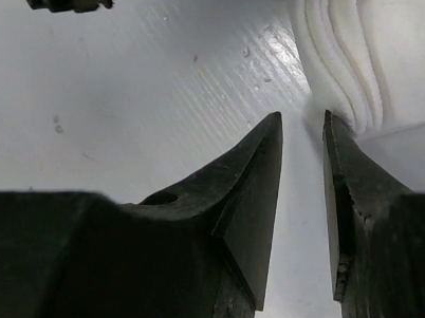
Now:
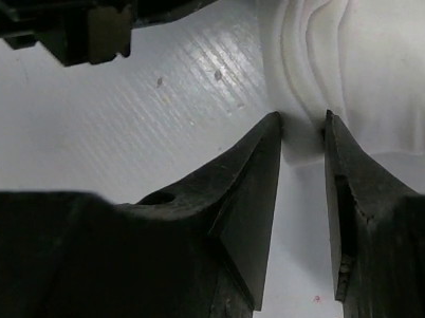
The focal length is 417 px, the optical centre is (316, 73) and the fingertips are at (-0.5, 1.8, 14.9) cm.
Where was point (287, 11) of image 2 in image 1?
out of view
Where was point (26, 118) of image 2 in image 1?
[86, 91]
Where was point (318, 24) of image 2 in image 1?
[339, 0]
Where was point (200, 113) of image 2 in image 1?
[230, 87]
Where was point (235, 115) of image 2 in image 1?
[262, 90]
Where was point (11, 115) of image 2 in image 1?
[74, 88]
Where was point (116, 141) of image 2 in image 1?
[159, 112]
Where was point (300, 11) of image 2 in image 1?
out of view
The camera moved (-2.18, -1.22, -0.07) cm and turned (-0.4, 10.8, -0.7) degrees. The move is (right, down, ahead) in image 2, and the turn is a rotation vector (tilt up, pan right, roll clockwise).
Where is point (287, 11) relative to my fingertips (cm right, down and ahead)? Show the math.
Same point in image 1: out of view, so can't triangulate
Estimated depth ~ 15.1 cm
Right of the camera = (x - centre x) * depth / focal length = (287 - 316) * 15.1 / 417 = -1.1 cm
Down from the camera = (y - centre y) * depth / focal length = (11 - 73) * 15.1 / 417 = -2.2 cm
Offset = (right, down, depth) - fingertips = (-1.1, -2.2, 15.1) - (-0.5, 1.8, 14.9) = (-0.6, -4.0, 0.2) cm
Between the fingers? no
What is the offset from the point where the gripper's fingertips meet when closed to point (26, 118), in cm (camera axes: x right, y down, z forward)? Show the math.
Same point in image 1: (86, 91)
Lens distortion: small
Without the rotation = (86, 91) rotated by (0.4, -10.8, 0.7) degrees = (-30, 87)
Parallax in x = -30 - 26 = -56 px
Pixels from centre = -30 - 316 = -346 px
Depth = (focal length * move right - pixels from centre * move ahead) / parallax = (417 * (-2.18) - (-346) * (-0.07)) / (-56) = (-909.06 - 24.22) / (-56) = -933.28 / (-56) = 16.7 cm
Right of the camera ~ -11.8 cm
Down from the camera ~ 1.8 cm
Offset = (right, down, depth) - fingertips = (-11.8, 1.8, 16.7) - (-0.5, 1.8, 14.9) = (-11.3, 0.0, 1.8) cm
Between the fingers? no
